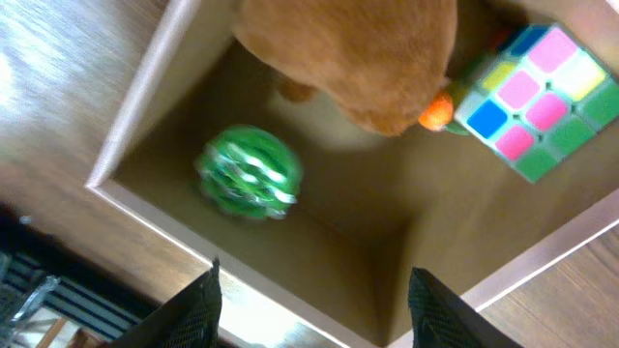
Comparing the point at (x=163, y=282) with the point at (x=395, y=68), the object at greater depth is the point at (x=163, y=282).
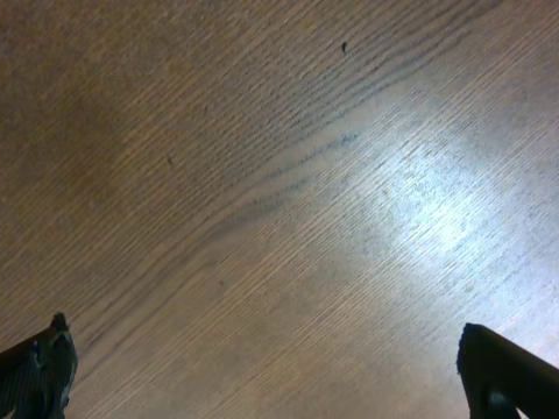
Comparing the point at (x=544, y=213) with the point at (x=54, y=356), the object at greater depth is the point at (x=544, y=213).
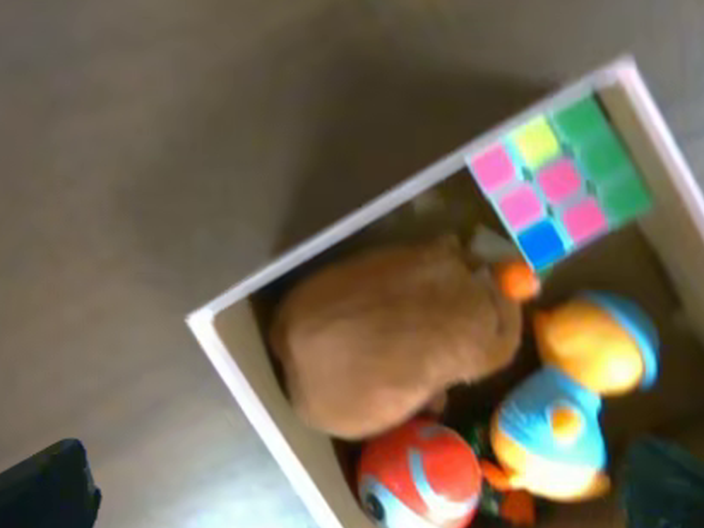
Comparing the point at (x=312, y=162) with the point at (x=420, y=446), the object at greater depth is the point at (x=312, y=162).
